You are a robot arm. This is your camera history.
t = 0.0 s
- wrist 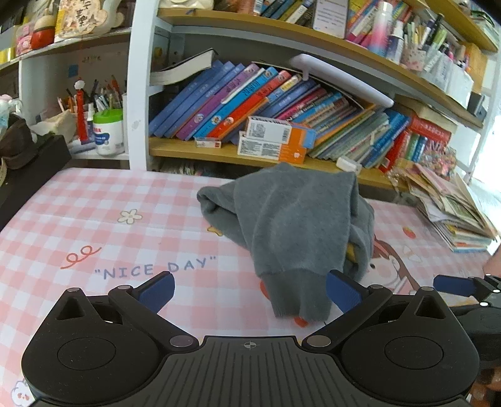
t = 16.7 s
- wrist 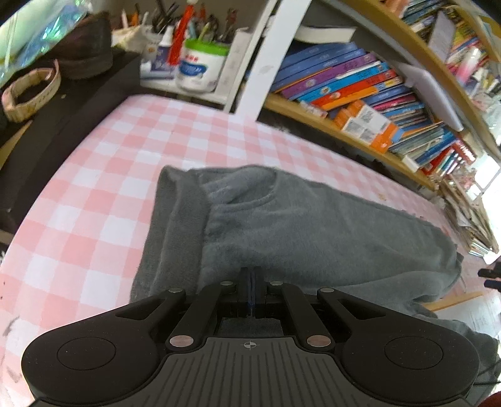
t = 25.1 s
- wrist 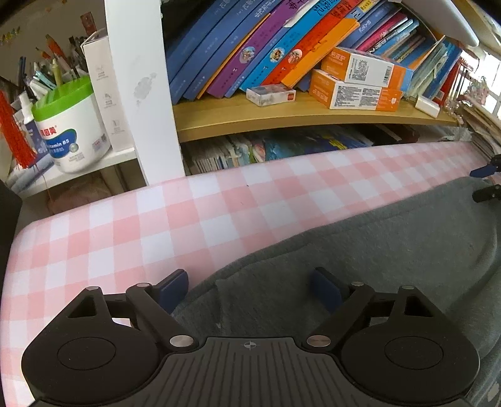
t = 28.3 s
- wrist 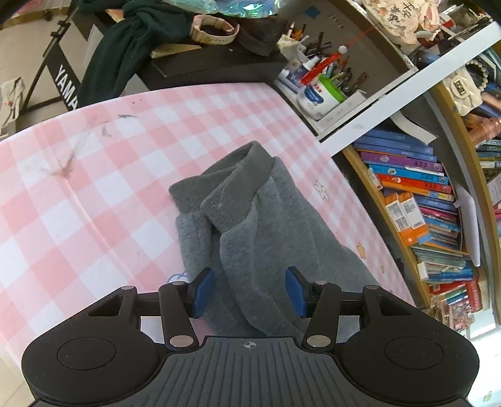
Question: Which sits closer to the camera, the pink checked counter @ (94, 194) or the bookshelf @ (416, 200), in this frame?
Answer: The pink checked counter

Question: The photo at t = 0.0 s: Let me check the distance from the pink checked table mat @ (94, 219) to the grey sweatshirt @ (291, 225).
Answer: 29 cm

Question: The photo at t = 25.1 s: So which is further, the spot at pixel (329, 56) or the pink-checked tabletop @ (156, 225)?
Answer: The spot at pixel (329, 56)

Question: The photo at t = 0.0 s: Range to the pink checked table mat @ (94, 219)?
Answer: 30 cm

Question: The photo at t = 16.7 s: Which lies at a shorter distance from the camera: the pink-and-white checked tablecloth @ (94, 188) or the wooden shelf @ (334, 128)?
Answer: The pink-and-white checked tablecloth

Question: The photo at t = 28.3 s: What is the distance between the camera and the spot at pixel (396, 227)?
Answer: 52 cm

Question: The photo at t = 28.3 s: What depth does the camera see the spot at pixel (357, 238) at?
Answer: 41 cm

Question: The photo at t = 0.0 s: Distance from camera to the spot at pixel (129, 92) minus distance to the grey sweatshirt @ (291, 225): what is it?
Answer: 10 cm

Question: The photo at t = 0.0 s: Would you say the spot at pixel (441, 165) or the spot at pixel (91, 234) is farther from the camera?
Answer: The spot at pixel (441, 165)

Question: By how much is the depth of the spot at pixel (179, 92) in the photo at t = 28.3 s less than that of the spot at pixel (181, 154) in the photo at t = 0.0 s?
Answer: 19 cm

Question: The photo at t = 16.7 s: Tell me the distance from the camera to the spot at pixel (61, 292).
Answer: 11 cm

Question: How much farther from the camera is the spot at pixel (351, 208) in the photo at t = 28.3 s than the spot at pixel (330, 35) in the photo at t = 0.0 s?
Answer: 13 cm

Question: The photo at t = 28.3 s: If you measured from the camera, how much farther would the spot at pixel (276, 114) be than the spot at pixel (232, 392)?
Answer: 37 cm

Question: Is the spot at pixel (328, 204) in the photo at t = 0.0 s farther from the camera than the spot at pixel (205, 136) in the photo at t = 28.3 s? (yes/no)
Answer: No

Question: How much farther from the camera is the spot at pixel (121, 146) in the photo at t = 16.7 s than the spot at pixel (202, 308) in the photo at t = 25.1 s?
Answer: 10 cm

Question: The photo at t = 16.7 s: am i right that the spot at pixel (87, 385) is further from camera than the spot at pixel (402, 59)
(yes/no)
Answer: No

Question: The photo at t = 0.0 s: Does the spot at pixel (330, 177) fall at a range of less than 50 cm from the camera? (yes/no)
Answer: Yes

